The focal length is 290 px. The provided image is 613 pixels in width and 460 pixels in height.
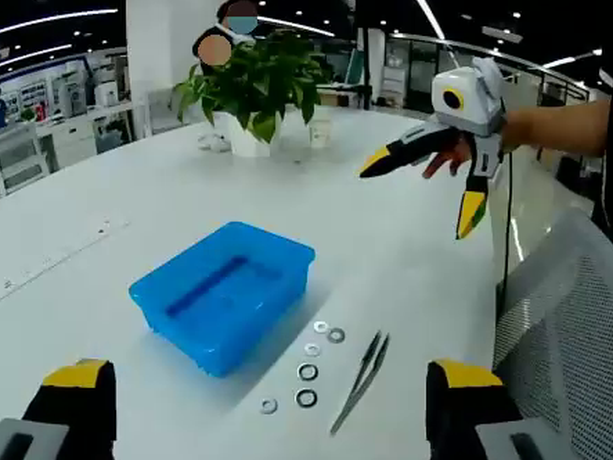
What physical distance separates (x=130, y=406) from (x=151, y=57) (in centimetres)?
376.7

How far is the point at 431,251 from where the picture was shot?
417 mm

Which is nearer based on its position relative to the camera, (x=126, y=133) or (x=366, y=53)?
(x=366, y=53)

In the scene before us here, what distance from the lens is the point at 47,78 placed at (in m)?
2.930

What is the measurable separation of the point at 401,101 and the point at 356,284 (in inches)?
242.28

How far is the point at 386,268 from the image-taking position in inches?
14.97

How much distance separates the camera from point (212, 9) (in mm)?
2784

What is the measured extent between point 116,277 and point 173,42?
340.4 centimetres

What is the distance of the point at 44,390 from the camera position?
0.178 feet

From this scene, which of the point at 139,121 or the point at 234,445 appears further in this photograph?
the point at 139,121

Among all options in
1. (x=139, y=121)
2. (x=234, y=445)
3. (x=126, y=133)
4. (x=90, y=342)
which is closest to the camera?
(x=234, y=445)

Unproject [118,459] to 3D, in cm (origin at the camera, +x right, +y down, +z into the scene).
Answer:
(-14.0, 18.2, 13.9)

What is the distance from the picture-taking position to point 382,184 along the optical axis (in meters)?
0.632

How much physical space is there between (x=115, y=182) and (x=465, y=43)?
21.187 ft

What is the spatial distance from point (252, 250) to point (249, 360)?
0.495ft

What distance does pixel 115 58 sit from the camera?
3594 millimetres

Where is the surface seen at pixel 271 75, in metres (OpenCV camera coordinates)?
(-0.067, -0.335, 0.569)

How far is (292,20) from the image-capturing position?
4560 mm

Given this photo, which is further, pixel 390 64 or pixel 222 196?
pixel 390 64

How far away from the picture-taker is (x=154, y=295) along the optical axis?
26.8 cm

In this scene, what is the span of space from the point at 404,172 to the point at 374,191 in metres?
0.179

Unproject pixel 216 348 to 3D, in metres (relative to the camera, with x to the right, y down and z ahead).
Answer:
(-0.066, 0.089, 0.200)

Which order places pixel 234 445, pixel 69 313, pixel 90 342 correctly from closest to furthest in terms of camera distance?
pixel 234 445 → pixel 90 342 → pixel 69 313
